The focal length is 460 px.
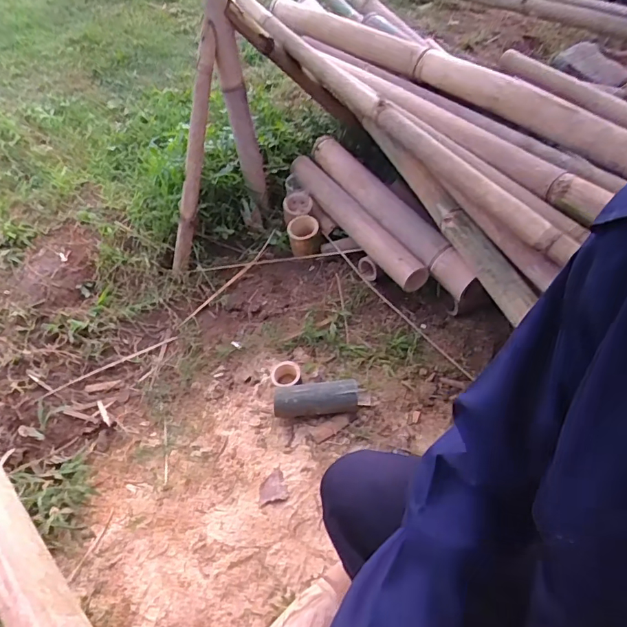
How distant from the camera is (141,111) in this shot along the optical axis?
1.557m

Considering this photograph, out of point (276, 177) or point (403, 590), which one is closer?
point (403, 590)

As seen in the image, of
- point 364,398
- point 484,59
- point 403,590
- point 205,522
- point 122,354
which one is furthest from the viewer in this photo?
point 484,59

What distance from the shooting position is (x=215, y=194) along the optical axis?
125.9cm

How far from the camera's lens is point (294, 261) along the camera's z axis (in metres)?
1.189

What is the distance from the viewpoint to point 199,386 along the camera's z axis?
1005 mm

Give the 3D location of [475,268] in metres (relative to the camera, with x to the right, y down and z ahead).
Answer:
(0.318, -0.089, 0.908)

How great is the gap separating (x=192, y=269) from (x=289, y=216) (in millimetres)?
284

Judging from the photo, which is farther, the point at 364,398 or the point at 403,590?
the point at 364,398

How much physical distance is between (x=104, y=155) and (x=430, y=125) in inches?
38.73

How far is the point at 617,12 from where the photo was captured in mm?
1280

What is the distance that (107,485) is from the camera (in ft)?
2.874

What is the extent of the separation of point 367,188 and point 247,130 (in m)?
0.334

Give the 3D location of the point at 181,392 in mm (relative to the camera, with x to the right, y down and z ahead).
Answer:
(-285, 170, 998)

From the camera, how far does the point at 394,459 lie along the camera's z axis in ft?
1.970

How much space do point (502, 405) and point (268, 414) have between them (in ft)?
2.113

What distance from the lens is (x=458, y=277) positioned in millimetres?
951

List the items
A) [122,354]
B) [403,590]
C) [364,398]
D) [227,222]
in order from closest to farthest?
[403,590] < [364,398] < [122,354] < [227,222]

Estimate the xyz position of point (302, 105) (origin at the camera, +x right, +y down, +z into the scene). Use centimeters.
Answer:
(-3.2, -62.3, 138.2)

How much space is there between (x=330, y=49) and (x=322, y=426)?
34.55 inches

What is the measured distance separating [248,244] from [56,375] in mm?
554

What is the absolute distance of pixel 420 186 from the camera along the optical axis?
0.994 m
